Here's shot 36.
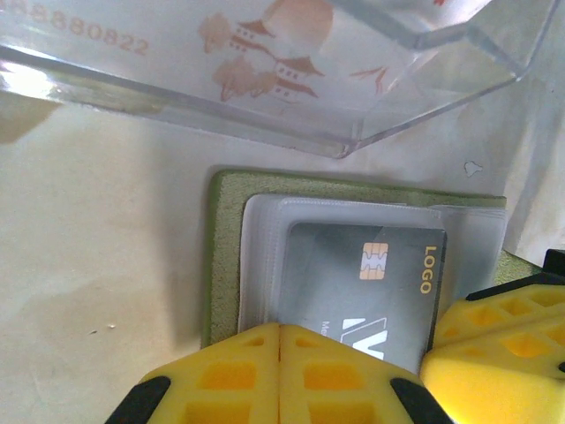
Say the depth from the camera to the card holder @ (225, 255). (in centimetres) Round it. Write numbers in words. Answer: Nine centimetres.
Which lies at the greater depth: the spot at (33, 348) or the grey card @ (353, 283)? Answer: The grey card @ (353, 283).
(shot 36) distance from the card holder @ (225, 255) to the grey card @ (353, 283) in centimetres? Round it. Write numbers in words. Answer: Four centimetres.
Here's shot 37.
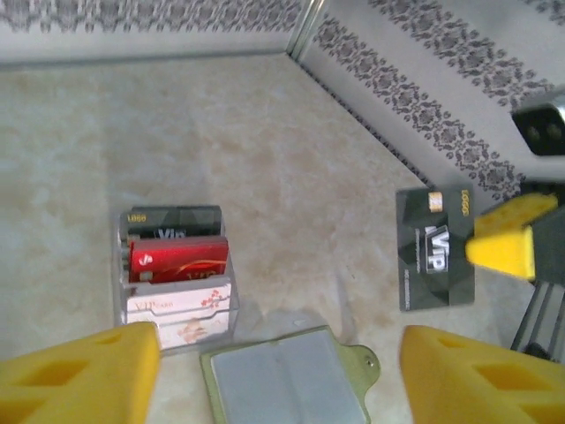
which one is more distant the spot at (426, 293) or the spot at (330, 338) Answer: The spot at (330, 338).
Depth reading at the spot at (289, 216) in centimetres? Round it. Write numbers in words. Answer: Forty-nine centimetres.
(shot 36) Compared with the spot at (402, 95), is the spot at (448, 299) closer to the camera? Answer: Nope.
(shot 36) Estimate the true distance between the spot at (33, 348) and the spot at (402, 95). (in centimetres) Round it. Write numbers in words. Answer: Twelve centimetres.
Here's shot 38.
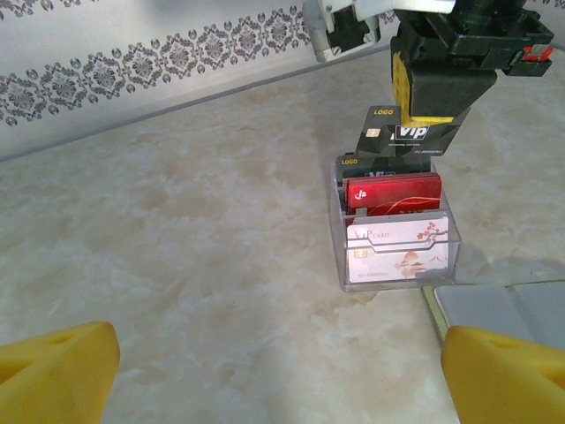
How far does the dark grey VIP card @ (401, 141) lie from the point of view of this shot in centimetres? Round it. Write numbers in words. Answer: Thirty-one centimetres.
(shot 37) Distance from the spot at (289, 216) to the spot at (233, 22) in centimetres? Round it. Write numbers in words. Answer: Forty-five centimetres.
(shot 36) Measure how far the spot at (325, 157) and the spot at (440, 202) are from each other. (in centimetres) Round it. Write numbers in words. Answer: Six centimetres.
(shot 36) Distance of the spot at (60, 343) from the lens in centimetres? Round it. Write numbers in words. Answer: Seven centimetres.
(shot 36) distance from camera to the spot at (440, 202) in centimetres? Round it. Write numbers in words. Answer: Thirteen centimetres.
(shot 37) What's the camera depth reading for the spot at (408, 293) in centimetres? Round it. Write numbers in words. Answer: Twenty-three centimetres.
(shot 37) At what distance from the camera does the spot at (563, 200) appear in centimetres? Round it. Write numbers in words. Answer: Twenty-two centimetres.
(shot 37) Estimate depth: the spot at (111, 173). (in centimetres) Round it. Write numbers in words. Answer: Forty-two centimetres.
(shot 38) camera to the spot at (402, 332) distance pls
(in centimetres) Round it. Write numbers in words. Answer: Thirty centimetres.
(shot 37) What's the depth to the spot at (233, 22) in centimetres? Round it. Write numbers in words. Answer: Sixty-nine centimetres.
